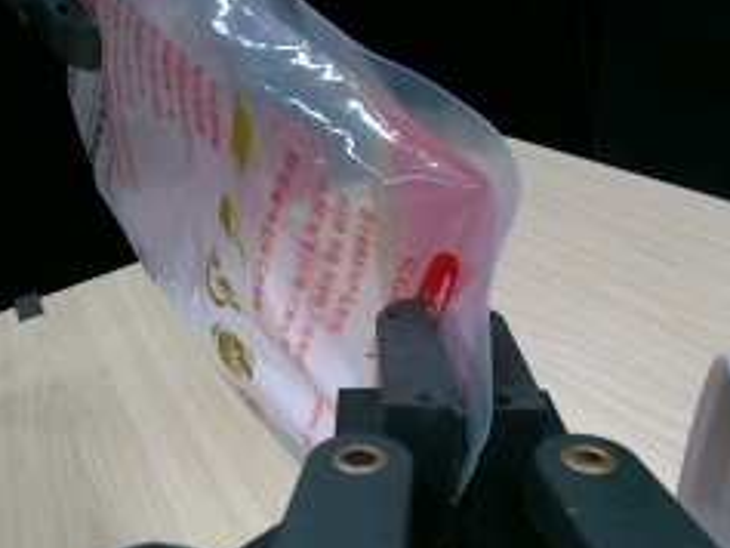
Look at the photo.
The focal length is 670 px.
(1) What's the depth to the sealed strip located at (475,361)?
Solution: approximately 0.087 m
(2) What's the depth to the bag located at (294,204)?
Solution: approximately 0.135 m
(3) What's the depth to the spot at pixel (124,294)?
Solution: approximately 0.579 m
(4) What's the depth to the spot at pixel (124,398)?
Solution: approximately 0.446 m
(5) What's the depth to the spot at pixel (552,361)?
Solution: approximately 0.408 m
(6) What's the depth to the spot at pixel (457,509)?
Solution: approximately 0.082 m
